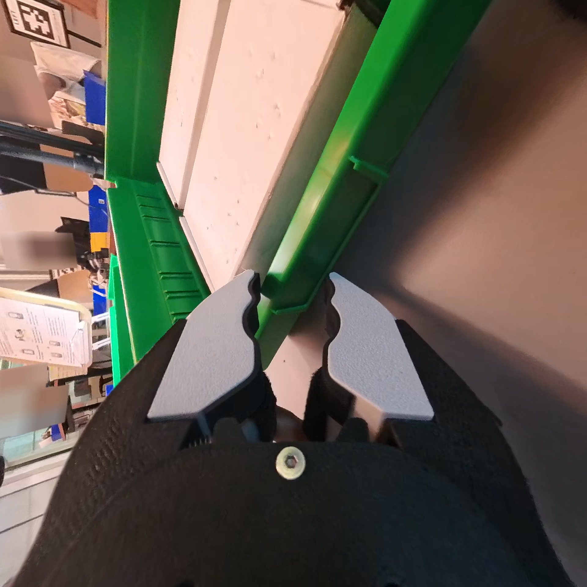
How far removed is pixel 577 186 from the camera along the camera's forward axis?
8.0cm

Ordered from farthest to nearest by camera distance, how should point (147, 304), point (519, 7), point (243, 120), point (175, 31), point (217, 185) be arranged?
point (175, 31)
point (147, 304)
point (217, 185)
point (243, 120)
point (519, 7)

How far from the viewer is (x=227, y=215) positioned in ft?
0.551

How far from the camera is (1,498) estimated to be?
13.603 feet

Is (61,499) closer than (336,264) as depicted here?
Yes

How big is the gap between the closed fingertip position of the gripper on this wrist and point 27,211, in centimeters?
380.0

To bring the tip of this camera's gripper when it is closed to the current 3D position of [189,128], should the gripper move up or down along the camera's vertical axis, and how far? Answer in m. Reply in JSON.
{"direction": "up", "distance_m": 0.126}

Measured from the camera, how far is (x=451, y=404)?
0.064 m

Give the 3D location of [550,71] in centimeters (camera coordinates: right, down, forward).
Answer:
(8.8, -7.6, 8.4)

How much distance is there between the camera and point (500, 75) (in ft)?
0.308

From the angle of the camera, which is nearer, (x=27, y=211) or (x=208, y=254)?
(x=208, y=254)

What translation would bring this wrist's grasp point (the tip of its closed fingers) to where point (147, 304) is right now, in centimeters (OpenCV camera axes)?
(-11.8, 1.9, 5.7)

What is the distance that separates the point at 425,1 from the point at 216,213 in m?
0.149

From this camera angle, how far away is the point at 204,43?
169 mm

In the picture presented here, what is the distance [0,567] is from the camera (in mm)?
3798

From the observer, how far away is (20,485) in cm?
428.8

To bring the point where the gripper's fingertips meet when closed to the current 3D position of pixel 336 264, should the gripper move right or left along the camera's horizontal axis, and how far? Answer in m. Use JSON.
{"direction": "right", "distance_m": 0.028}

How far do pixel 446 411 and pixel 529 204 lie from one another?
0.268ft

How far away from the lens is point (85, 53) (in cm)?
188.9

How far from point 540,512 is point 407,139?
0.476 feet

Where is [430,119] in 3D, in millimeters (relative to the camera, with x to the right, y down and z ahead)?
(63, -80, 113)

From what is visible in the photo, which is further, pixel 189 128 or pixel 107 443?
pixel 189 128

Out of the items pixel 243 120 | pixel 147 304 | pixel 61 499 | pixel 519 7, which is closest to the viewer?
pixel 61 499

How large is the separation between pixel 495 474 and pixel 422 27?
0.378 feet

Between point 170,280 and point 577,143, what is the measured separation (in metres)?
0.253

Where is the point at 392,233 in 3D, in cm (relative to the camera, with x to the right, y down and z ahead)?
(5.2, -3.1, 12.9)

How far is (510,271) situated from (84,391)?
500.9 centimetres
